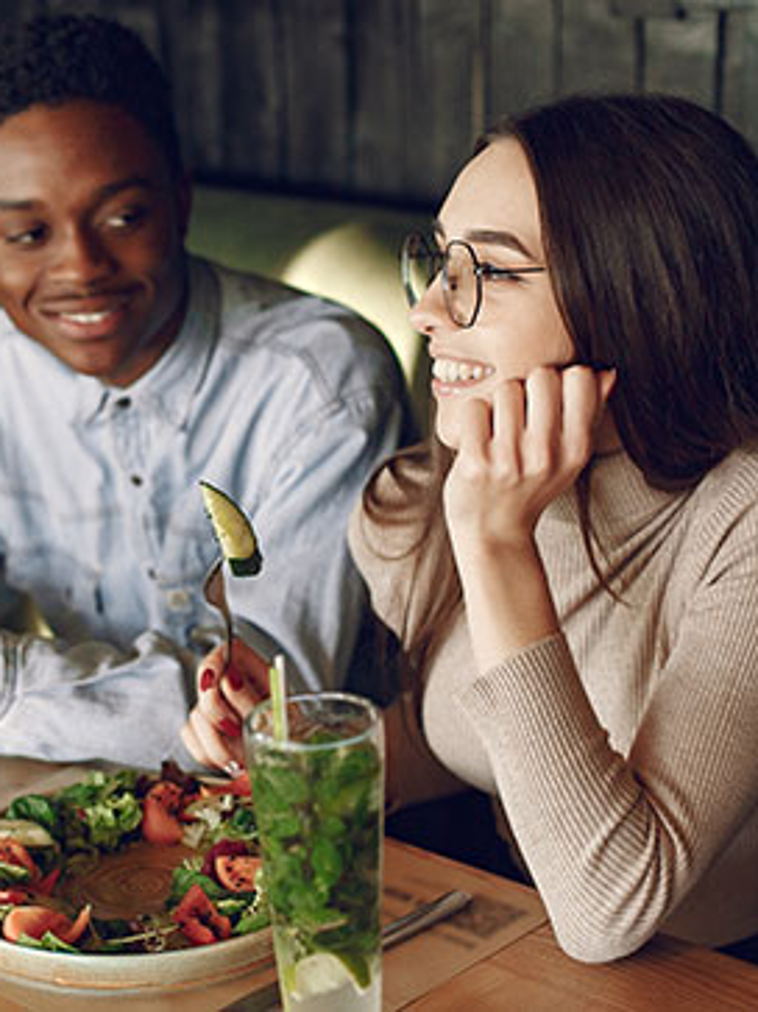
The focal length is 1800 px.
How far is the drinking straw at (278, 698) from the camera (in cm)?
104.5
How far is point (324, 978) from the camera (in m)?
1.08
